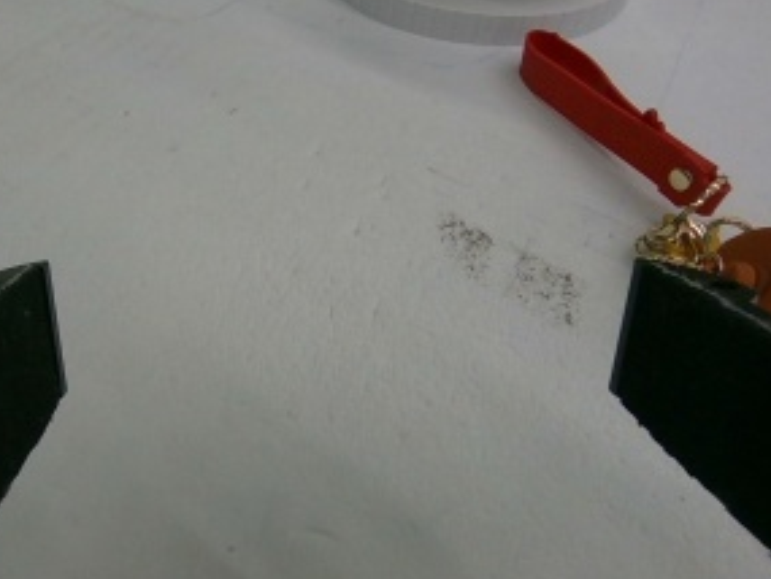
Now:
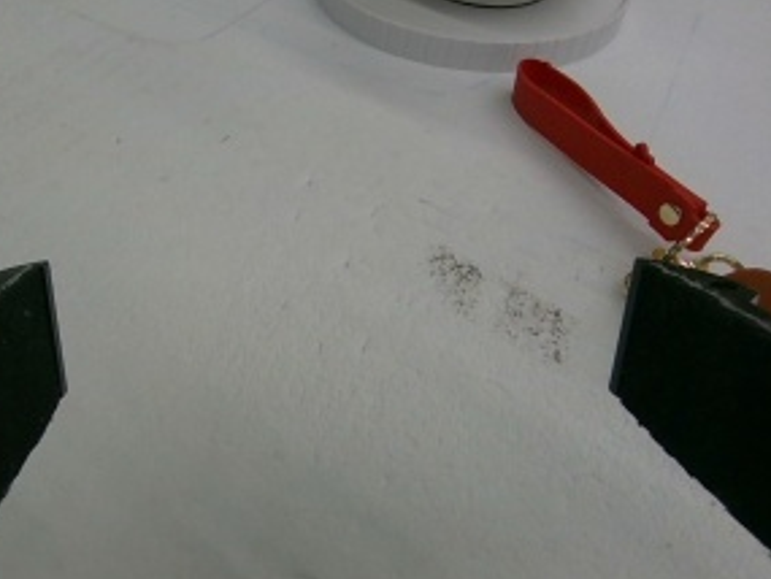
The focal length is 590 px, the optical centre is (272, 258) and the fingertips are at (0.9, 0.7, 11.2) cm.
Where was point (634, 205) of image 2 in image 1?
[643, 172]
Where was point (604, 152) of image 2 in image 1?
[613, 120]
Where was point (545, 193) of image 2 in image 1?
[554, 161]
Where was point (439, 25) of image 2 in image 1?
out of view
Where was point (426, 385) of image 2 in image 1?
[438, 347]
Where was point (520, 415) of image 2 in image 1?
[533, 375]
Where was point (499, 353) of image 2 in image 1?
[510, 315]
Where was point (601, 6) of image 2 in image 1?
out of view
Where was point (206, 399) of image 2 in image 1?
[219, 361]
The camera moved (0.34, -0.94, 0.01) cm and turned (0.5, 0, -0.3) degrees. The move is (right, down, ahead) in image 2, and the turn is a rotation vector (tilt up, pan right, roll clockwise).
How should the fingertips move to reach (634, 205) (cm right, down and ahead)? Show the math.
In image 1: (643, 172)
Lens distortion: small
Without the rotation = (643, 172) rotated by (-0.5, 0, 0.3) degrees = (643, 179)
Shift in y = 179 − 205 = -26 px
Pixels from centre = 179 − 258 = -79 px
Depth = (focal length × move down − pixels from centre × move ahead) ÷ shift = (590 × (-0.94) − (-79) × 0.01) ÷ (-26) = (-554.6 − (-0.79)) ÷ (-26) = -553.81 ÷ (-26) = 21.3 cm
Right of the camera = (x − centre x) × depth ÷ focal length = (634 − 272) × 21.3 ÷ 590 = 13.1 cm
Down from the camera = (y − centre y) × depth ÷ focal length = (205 − 258) × 21.3 ÷ 590 = -1.9 cm
Offset = (right, down, depth) − fingertips = (13.1, -1.9, 21.3) − (0.9, 0.7, 11.2) = (12.2, -2.6, 10.1) cm
Between the fingers? no
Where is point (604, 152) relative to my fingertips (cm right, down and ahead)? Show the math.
In image 1: (613, 120)
Lens distortion: small
Without the rotation = (613, 120) rotated by (-0.5, 0, 0.3) degrees = (613, 127)
Shift in y = 127 − 152 = -25 px
Pixels from centre = 127 − 258 = -131 px
Depth = (focal length × move down − pixels from centre × move ahead) ÷ shift = (590 × (-0.94) − (-131) × 0.01) ÷ (-25) = (-554.6 − (-1.31)) ÷ (-25) = -553.29 ÷ (-25) = 22.1 cm
Right of the camera = (x − centre x) × depth ÷ focal length = (604 − 272) × 22.1 ÷ 590 = 12.4 cm
Down from the camera = (y − centre y) × depth ÷ focal length = (152 − 258) × 22.1 ÷ 590 = -4.0 cm
Offset = (right, down, depth) − fingertips = (12.4, -4.0, 22.1) − (0.9, 0.7, 11.2) = (11.5, -4.7, 10.9) cm
Between the fingers? no
